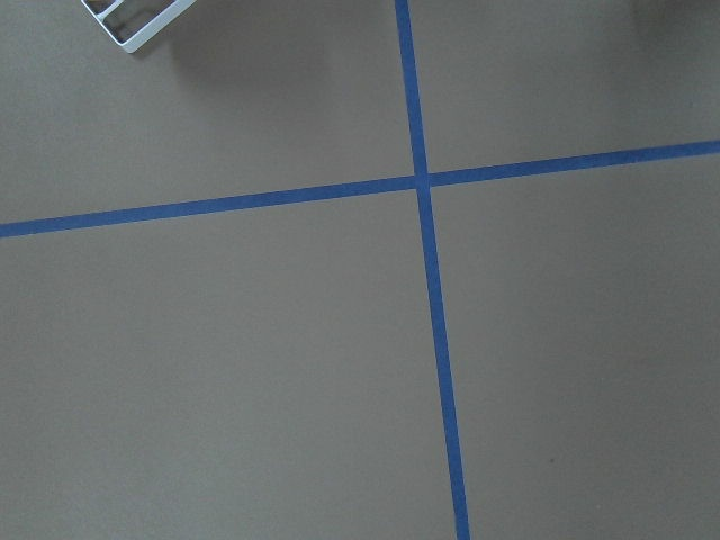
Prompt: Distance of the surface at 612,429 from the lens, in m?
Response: 0.391m

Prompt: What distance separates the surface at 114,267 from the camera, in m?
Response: 0.391m

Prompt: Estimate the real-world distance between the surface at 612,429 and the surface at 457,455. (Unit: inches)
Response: 4.6in

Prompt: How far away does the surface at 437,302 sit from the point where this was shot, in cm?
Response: 39.0cm

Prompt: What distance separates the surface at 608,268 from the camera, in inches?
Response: 15.3in

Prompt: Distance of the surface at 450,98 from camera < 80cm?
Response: yep

